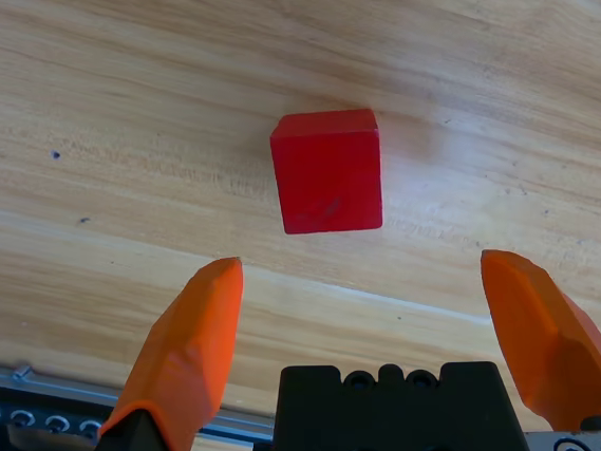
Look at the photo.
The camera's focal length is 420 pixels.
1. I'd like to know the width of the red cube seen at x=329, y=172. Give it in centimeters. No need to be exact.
4 cm
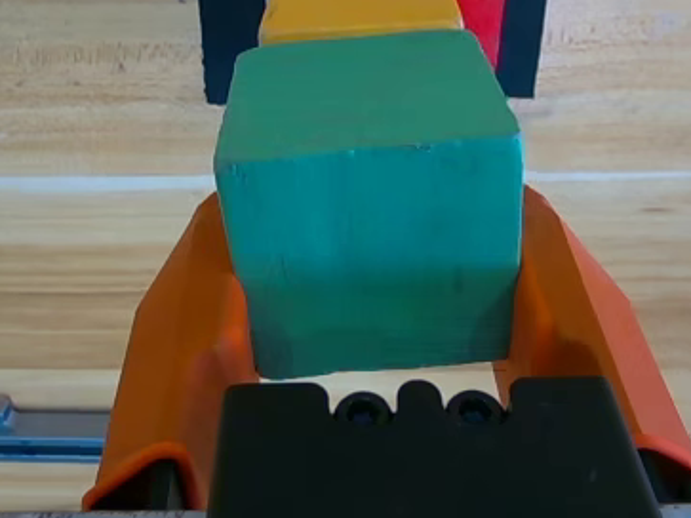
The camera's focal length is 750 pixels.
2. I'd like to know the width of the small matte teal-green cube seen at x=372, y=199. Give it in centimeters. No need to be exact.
4 cm
